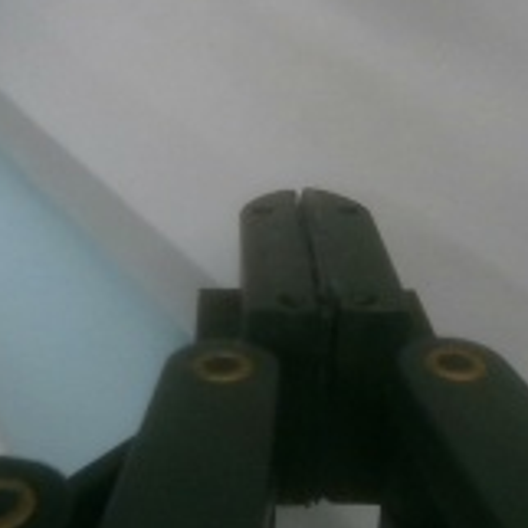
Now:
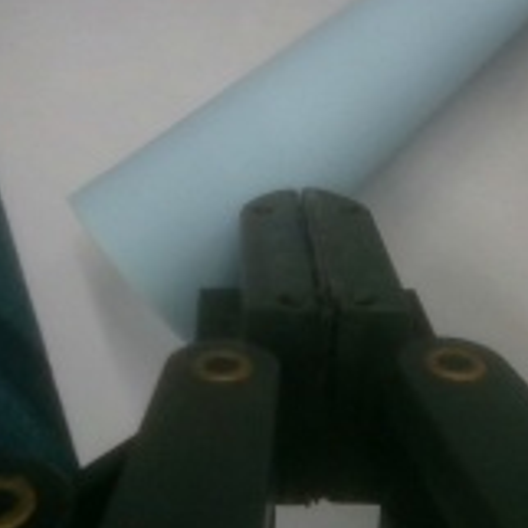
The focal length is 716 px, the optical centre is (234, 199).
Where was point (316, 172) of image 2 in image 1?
moved
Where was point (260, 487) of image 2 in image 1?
on the gripper
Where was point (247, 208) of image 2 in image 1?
moved
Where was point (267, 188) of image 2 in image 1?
moved
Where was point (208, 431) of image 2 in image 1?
on the gripper
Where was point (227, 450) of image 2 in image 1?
on the gripper
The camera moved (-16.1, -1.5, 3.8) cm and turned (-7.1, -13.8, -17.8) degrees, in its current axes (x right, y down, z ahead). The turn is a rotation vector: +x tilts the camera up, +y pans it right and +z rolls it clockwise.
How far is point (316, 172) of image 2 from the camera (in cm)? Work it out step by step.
Same point in image 1: it moved, so can't triangulate
Depth ≈ 11.2 cm
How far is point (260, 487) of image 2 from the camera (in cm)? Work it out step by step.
Same point in image 1: it moves with the camera, so can't triangulate
Depth ≈ 5.5 cm
